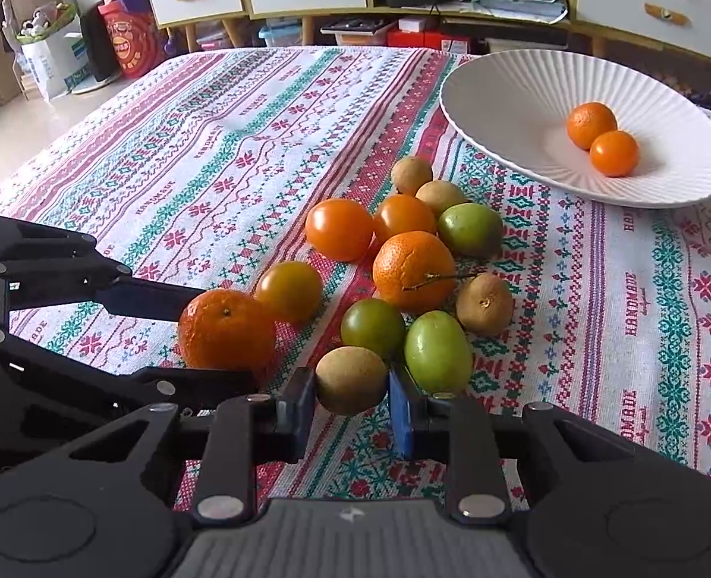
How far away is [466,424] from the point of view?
85 millimetres

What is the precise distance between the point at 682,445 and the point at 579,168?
188 mm

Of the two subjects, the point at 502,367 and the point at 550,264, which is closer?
the point at 502,367

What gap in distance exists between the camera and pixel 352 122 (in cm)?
31.5

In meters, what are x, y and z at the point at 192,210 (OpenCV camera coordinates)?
(-0.107, -0.051, 0.274)

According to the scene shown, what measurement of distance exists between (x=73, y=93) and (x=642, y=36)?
2132 mm

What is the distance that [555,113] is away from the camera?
0.983 ft

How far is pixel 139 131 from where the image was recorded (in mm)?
381

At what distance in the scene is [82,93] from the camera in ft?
4.977

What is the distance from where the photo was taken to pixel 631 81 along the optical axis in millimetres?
285

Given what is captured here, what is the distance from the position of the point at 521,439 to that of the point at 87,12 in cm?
194.8

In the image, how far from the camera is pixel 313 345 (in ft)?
0.668

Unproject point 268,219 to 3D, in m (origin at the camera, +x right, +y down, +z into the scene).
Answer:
(-0.052, -0.041, 0.257)

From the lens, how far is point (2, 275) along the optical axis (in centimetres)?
12.8

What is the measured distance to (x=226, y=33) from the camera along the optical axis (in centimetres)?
123.8

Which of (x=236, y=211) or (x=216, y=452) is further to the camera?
(x=236, y=211)

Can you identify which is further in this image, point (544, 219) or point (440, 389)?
point (544, 219)

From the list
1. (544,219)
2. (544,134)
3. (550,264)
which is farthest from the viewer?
(544,134)

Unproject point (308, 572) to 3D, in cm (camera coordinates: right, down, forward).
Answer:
(-0.6, 3.4, 4.5)

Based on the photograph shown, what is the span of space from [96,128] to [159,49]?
1265 millimetres

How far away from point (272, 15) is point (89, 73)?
3.491 ft

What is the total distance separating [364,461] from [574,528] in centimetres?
12.3

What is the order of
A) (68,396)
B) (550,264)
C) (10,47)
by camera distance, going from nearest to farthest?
(68,396)
(550,264)
(10,47)
